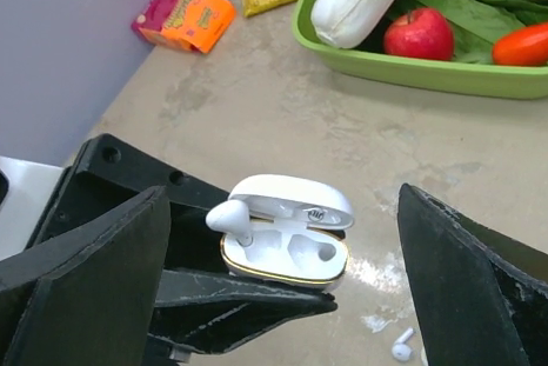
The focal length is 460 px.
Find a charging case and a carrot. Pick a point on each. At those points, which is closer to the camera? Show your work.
Charging case: at (295, 212), depth ≈ 19.3 cm
Carrot: at (530, 45), depth ≈ 45.0 cm
Compare the depths: 19.3 < 45.0
Closer to the camera: charging case
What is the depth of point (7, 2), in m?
0.644
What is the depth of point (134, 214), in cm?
11.5
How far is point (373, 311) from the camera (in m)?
0.452
